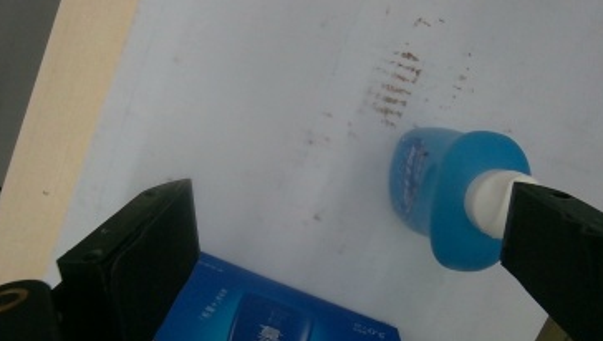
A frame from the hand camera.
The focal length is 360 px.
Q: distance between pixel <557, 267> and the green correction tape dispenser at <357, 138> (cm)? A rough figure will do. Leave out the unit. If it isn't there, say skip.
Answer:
skip
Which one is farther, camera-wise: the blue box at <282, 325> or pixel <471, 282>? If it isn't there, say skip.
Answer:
pixel <471, 282>
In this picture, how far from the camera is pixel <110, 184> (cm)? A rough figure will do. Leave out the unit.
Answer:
38
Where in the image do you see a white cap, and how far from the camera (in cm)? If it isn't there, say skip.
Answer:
<492, 202>, 16 centimetres
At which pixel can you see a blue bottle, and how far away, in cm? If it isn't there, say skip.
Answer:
<446, 192>, 19 centimetres
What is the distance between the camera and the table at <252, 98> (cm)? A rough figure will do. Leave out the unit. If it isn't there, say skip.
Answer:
36
